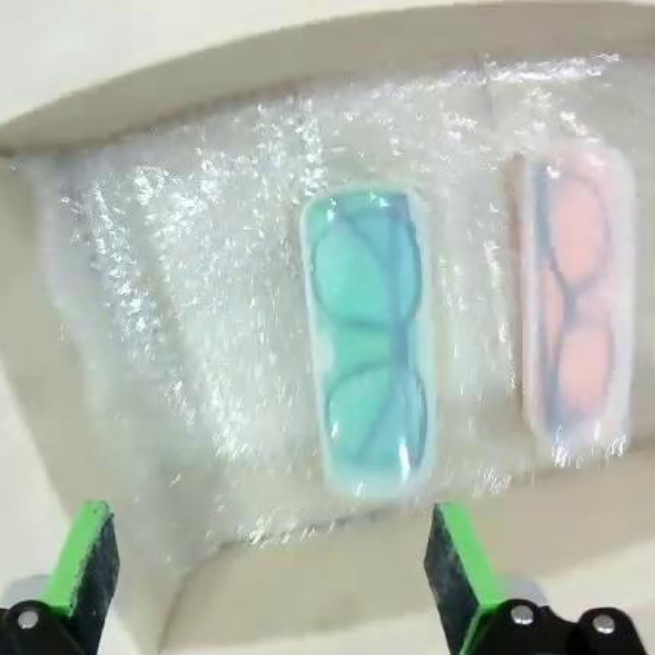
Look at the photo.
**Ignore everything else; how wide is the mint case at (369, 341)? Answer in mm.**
54 mm.

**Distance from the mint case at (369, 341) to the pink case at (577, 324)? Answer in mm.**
110 mm.

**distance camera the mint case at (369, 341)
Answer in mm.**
258 mm.

